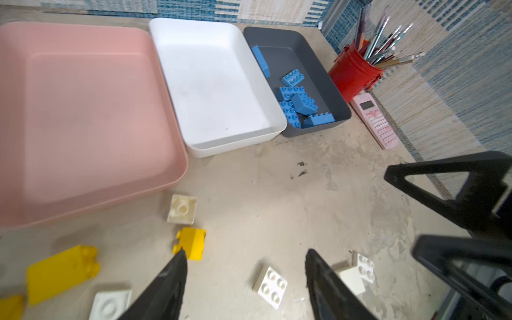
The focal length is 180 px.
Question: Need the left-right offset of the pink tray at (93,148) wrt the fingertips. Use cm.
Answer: The off-center distance of the pink tray at (93,148) from the gripper centerline is 20.6 centimeters to the left.

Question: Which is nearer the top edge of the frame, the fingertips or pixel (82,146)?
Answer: Pixel (82,146) is nearer the top of the frame than the fingertips.

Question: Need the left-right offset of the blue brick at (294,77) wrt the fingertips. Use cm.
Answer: The off-center distance of the blue brick at (294,77) from the gripper centerline is 12.2 centimeters to the right.

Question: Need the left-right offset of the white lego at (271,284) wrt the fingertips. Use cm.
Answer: The off-center distance of the white lego at (271,284) from the gripper centerline is 3.4 centimeters to the right.

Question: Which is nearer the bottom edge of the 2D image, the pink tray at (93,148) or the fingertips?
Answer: The fingertips are nearer the bottom of the 2D image than the pink tray at (93,148).

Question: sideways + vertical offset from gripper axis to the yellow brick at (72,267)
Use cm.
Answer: Aligning the claw with the yellow brick at (72,267) in the tool frame takes 16.5 centimeters to the left and 8.0 centimeters down.

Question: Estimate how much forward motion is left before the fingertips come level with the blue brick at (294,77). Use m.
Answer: The approach depth from the fingertips to the blue brick at (294,77) is about 0.403 meters.

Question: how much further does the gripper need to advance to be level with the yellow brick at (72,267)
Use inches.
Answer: The approach depth from the fingertips to the yellow brick at (72,267) is about 1.9 inches.

